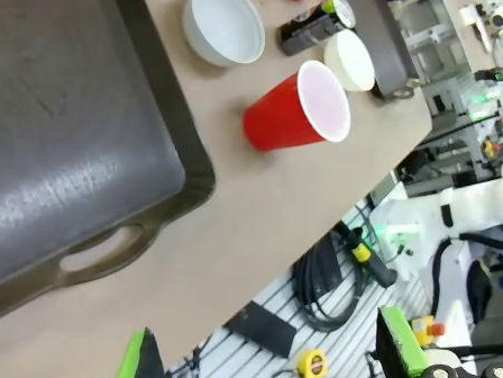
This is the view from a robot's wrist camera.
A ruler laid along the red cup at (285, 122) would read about 0.124 metres.
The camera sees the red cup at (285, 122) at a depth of 0.452 metres.
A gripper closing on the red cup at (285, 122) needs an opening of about 0.079 metres.
